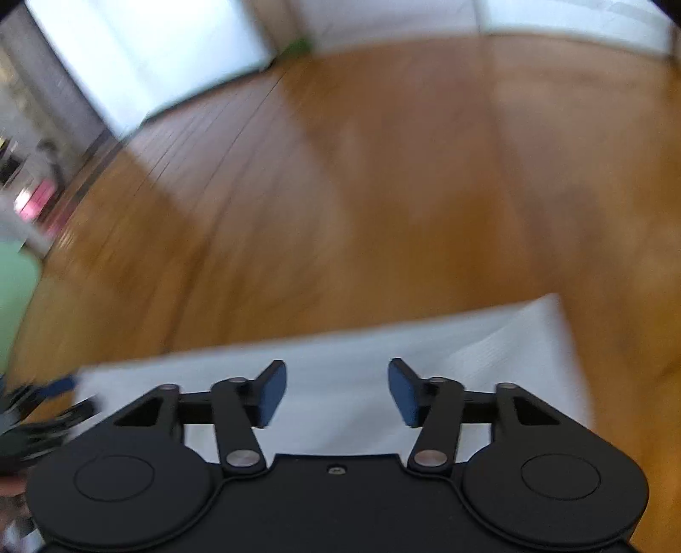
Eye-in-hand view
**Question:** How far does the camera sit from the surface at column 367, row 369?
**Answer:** approx. 19.4 cm

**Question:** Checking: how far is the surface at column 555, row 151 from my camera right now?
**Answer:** approx. 24.0 cm

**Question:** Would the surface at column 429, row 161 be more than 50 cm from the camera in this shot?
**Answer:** no

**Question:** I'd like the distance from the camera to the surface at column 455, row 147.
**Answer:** approx. 28.3 cm

